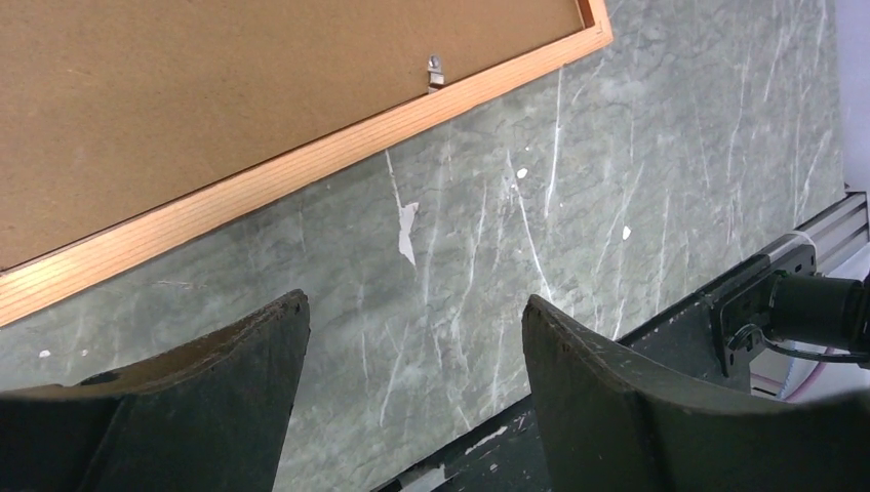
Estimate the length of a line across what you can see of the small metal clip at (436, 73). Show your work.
Actual span ≈ 1.8 cm
Opposite edges: (436, 54), (436, 90)
Span in the image = 90 − 54 = 36 px
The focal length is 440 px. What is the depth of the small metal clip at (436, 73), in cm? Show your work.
Distance = focal length × actual span / span in the image = 440 × 1.8 / 36 = 22.0 cm
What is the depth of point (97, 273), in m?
0.15
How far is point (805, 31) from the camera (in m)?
0.46
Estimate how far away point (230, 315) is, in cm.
18.5
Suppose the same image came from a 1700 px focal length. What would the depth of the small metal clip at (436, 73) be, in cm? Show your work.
Distance = focal length × actual span / span in the image = 1700 × 1.8 / 36 = 85.0 cm
